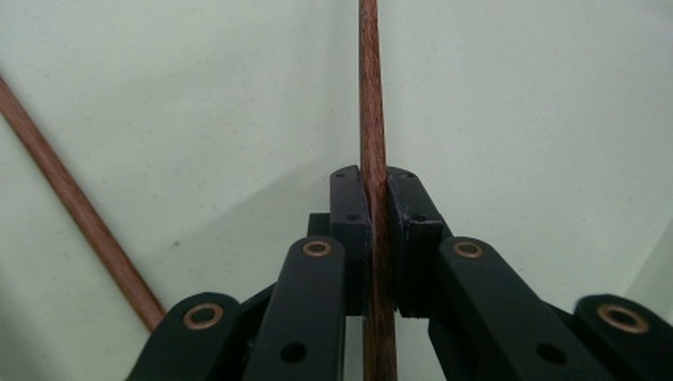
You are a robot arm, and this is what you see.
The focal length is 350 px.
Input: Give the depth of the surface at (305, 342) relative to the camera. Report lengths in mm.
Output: approximately 50mm
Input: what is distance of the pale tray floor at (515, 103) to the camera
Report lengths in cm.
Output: approximately 15.6cm
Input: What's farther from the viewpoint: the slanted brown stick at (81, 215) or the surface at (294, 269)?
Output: the slanted brown stick at (81, 215)
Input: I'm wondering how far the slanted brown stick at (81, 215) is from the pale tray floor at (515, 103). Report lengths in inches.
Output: approximately 6.8in
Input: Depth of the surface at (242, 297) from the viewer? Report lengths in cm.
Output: approximately 10.4cm
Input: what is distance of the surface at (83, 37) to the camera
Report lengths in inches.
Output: approximately 4.7in
